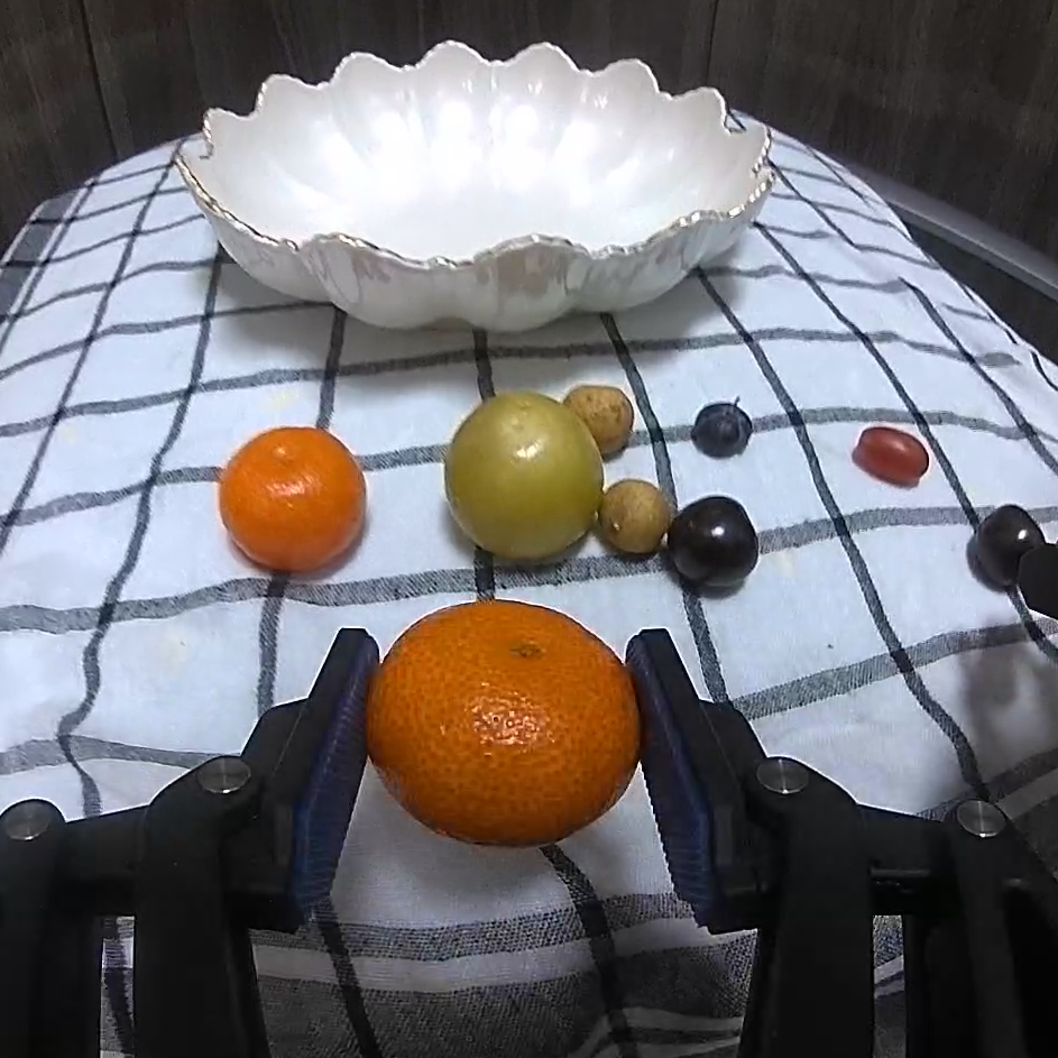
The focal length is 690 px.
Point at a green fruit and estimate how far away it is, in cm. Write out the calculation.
Position in the image: (524, 469)
Edge pixels: (523, 392), (523, 560)
Span in the image = 560 − 392 = 168 px
Physical span ≈ 4.8 cm
Depth = focal length × physical span ÷ span in the image = 690 × 4.8 ÷ 168 = 19.7 cm
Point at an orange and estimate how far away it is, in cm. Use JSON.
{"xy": [499, 713], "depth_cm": 9.4}
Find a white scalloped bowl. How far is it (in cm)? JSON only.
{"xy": [524, 191], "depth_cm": 37.4}
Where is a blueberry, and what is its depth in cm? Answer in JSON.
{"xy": [724, 429], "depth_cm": 23.5}
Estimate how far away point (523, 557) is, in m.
0.201
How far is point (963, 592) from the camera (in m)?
0.197
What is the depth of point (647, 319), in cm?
29.8
